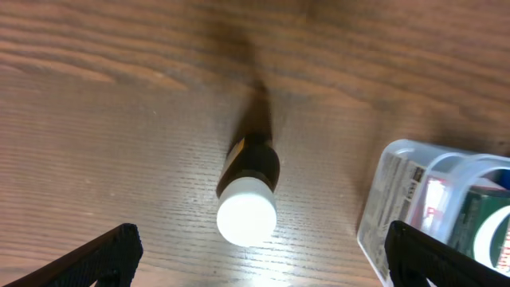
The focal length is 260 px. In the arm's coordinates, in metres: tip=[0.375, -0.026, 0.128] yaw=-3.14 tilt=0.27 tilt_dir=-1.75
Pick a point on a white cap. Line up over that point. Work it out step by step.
White cap: pixel (247, 210)
Spot straight below the gripper: (252, 205)
Offset right in the image ~ -0.002 m
Offset up in the image ~ -0.003 m
Image right, in the arm's axes = (cos(yaw), sin(yaw)) = (cos(-3.14), sin(-3.14)) = (-1.000, -0.002)
Image up, in the arm's axes = (-sin(yaw), cos(yaw)) = (0.002, -1.000)
Move = offset right * image right + offset up * image up = -0.002 * (-1.000, -0.002) + (-0.003) * (0.002, -1.000) = (0.002, 0.003) m
Target = tip + move = (0.375, -0.026) + (0.002, 0.003) = (0.377, -0.023) m
Length of the move = sqrt(0.002**2 + 0.003**2) = 0.004 m
Lined up before the move (within 0.02 m)? 0.004 < 0.02, so yes
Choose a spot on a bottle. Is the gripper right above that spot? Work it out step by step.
Bottle: pixel (249, 178)
Spot straight below the gripper: (252, 205)
Offset right in the image ~ -0.001 m
Offset up in the image ~ 0.008 m
Image right, in the arm's axes = (cos(yaw), sin(yaw)) = (cos(-3.14), sin(-3.14)) = (-1.000, -0.002)
Image up, in the arm's axes = (-sin(yaw), cos(yaw)) = (0.002, -1.000)
Move = offset right * image right + offset up * image up = -0.001 * (-1.000, -0.002) + 0.008 * (0.002, -1.000) = (0.001, -0.008) m
Target = tip + move = (0.375, -0.026) + (0.001, -0.008) = (0.376, -0.034) m
Length of the move = sqrt(0.001**2 + (-0.008)**2) = 0.008 m
Lined up (within 0.02 m)? 0.008 < 0.02, so yes
